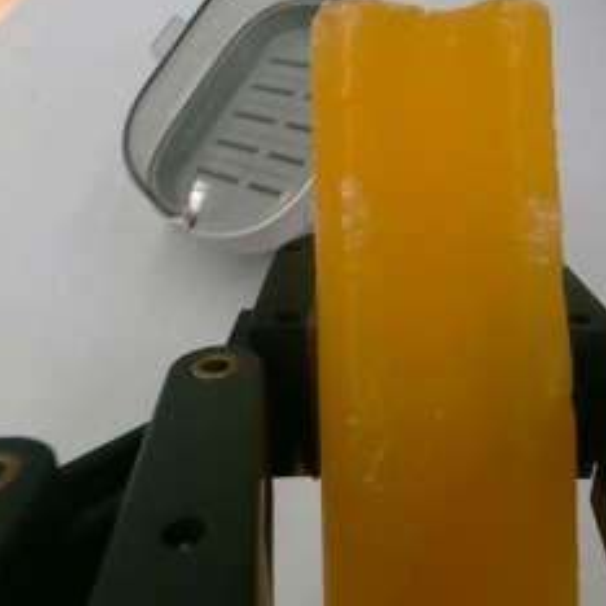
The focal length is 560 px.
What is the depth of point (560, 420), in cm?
7.6
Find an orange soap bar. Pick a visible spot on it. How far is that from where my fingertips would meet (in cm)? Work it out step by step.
Where the fingertips would meet: pixel (398, 271), depth ≈ 10.8 cm
Orange soap bar: pixel (441, 306), depth ≈ 7.7 cm
Forward = object depth - fingertip depth = 7.7 - 10.8 = -3.1 cm
Right of the fingertips ≈ 0.5 cm
Down from the fingertips ≈ 0.6 cm
Distance = √(forward² + right² + down²) = √((-3.1)² + 0.5² + 0.6²) = 3.2 cm
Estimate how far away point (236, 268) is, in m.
0.270
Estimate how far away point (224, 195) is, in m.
0.236
